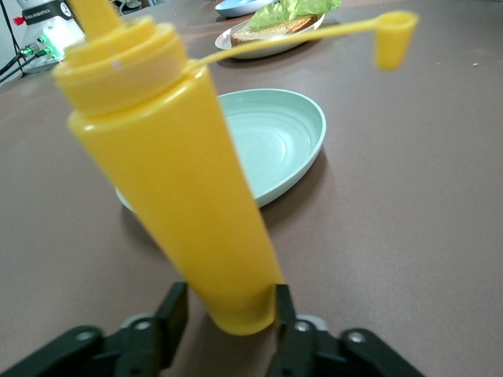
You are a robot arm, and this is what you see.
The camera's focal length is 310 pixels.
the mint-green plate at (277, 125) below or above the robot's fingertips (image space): Above
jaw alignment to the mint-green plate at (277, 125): 3.6 cm to the right and 10.8 cm up
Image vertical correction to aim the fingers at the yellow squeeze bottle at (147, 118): Up
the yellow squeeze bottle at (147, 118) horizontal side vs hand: Left
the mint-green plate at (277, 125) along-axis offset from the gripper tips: 16.1 cm
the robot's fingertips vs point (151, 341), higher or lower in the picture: Higher
